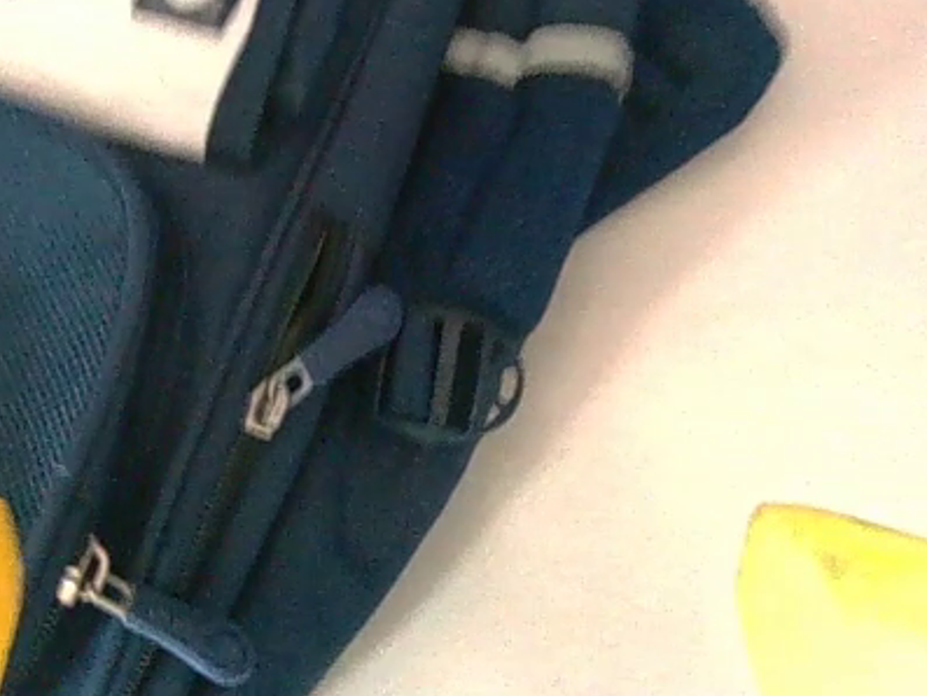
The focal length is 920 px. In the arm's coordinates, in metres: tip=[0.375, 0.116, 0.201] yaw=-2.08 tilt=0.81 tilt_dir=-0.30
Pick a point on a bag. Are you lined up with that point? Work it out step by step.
Bag: at (152, 54)
Spot straight below the gripper: (513, 532)
Gap right in the picture: about -0.077 m
Gap up in the picture: about 0.112 m
Picture right, in the arm's axes = (cos(yaw), sin(yaw)) = (cos(-2.08), sin(-2.08)) = (-0.487, -0.873)
Picture up, in the arm's axes = (-sin(yaw), cos(yaw)) = (0.873, -0.487)
Move = gap right * picture right + gap up * picture up = -0.077 * (-0.487, -0.873) + 0.112 * (0.873, -0.487) = (0.135, 0.013) m
New position = tip + move = (0.375, 0.116) + (0.135, 0.013) = (0.510, 0.129) m
Length of the move = sqrt(0.135^2 + 0.013^2) = 0.136 m
Lined up (within 0.02 m)? 0.136 >= 0.02, so no
